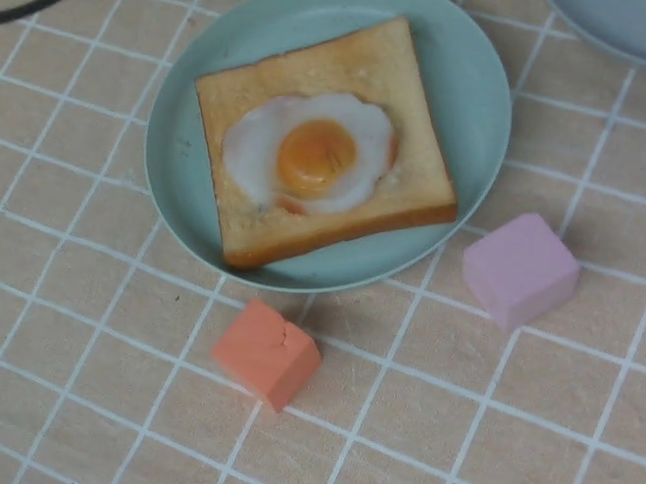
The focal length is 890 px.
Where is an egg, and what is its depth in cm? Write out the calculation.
Pixel: (313, 155)
Opposite edges: (224, 159), (396, 150)
Apparent span = √((396 − 224)² + (159 − 150)²) = 172 px
Real span ≈ 8.6 cm
Distance = focal length × real span / apparent span = 890 × 8.6 / 172 = 44.5 cm
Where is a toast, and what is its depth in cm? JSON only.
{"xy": [416, 188], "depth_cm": 42.9}
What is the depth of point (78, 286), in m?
0.484
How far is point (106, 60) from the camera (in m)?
0.530
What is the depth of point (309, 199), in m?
0.439
